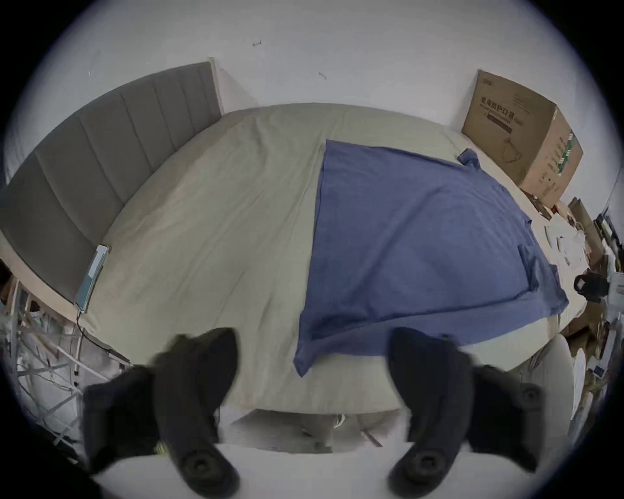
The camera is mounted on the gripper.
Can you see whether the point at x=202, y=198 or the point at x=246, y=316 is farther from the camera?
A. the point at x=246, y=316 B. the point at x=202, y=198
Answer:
B
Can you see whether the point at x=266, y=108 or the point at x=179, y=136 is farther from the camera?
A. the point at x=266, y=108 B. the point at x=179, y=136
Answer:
A
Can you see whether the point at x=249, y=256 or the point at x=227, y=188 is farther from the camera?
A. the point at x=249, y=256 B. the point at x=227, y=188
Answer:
B
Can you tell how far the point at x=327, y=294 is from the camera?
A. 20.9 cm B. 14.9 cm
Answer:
A
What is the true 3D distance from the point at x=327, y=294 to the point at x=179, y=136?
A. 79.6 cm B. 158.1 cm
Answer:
A
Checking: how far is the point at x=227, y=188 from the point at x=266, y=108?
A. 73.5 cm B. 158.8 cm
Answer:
A
